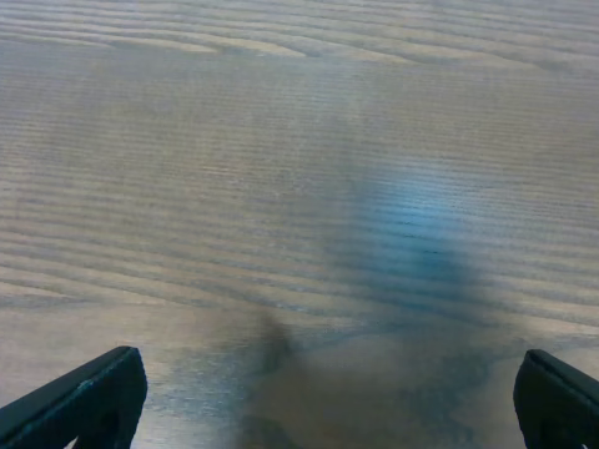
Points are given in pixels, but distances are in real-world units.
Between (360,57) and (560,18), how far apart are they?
0.518 ft

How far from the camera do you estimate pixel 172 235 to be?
21.4 cm

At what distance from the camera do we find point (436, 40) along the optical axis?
0.279m

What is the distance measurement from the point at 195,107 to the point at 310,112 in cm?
7.2

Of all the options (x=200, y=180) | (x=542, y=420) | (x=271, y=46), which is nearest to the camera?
(x=542, y=420)

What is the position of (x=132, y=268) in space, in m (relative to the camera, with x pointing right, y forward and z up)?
(-0.082, 0.206, -0.022)

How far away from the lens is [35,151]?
0.811 ft

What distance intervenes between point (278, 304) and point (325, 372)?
0.122 ft

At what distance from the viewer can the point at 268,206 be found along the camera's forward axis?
0.717ft

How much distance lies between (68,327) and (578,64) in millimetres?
341

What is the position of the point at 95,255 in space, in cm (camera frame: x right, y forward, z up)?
(-10.3, 21.1, -1.5)

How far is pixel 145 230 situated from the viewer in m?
0.216

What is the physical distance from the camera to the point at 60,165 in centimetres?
24.1

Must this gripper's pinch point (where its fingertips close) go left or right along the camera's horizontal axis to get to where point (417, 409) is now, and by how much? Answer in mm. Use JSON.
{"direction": "right", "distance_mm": 44}

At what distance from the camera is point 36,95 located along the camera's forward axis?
271mm

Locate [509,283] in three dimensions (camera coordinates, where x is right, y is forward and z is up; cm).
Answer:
(10.2, 18.9, -2.9)

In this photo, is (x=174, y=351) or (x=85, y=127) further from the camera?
(x=85, y=127)

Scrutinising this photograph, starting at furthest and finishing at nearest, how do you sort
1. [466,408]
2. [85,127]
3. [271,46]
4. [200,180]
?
[271,46] → [85,127] → [200,180] → [466,408]

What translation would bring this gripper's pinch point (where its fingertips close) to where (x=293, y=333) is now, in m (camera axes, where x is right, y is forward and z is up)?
(-0.008, 0.089, -0.016)

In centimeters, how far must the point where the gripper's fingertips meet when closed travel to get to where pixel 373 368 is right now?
8.9

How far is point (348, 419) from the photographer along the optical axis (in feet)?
0.543

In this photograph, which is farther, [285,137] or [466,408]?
[285,137]

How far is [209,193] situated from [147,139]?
0.058 meters

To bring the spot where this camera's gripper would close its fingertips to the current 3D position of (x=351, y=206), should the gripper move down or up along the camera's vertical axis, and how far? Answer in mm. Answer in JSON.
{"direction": "up", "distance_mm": 43}

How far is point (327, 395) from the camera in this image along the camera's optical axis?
17.1 centimetres

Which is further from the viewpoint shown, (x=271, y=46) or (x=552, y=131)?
(x=271, y=46)

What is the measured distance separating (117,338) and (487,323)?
169 millimetres
